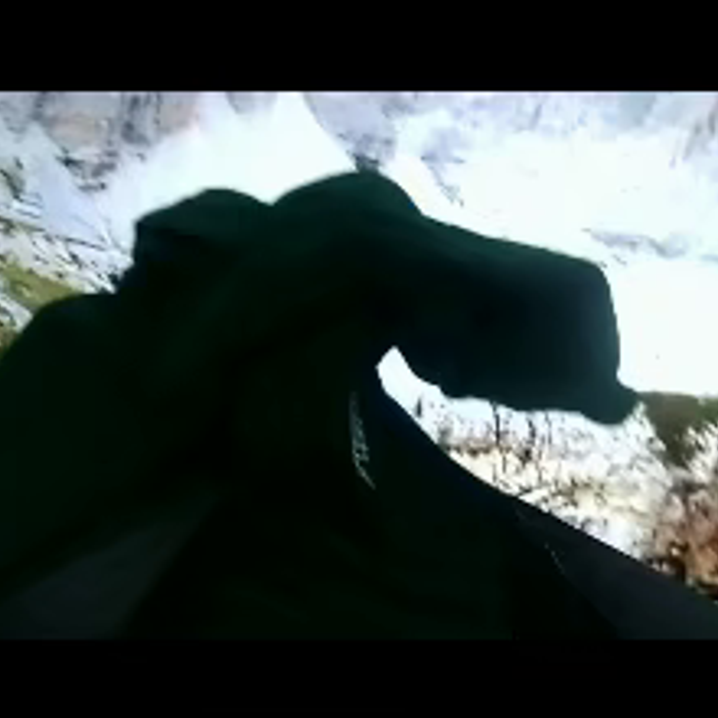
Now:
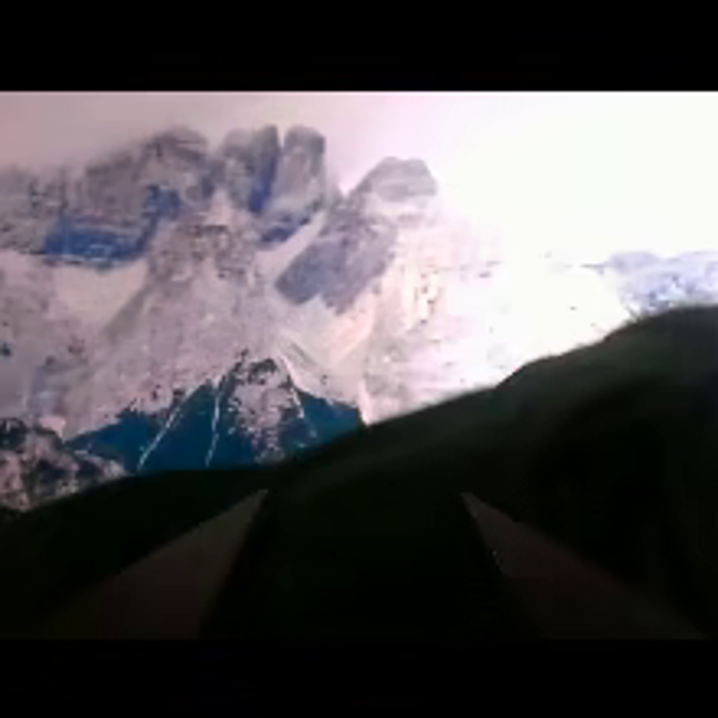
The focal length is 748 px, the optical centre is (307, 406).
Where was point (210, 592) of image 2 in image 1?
on the gripper
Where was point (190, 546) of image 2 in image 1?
on the gripper
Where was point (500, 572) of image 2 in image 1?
on the gripper
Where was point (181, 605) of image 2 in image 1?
on the gripper
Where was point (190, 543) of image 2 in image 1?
on the gripper
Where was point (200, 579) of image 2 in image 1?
on the gripper
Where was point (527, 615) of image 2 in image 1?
on the gripper
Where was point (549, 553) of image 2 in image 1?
on the gripper
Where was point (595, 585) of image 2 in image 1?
on the gripper
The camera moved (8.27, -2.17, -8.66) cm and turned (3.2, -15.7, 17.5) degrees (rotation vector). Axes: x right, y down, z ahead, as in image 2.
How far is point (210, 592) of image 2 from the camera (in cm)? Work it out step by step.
Same point in image 1: it moves with the camera, so can't triangulate
Depth by eye ≈ 12.7 cm
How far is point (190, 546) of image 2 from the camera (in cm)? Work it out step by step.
Same point in image 1: it moves with the camera, so can't triangulate
Depth by eye ≈ 13.5 cm
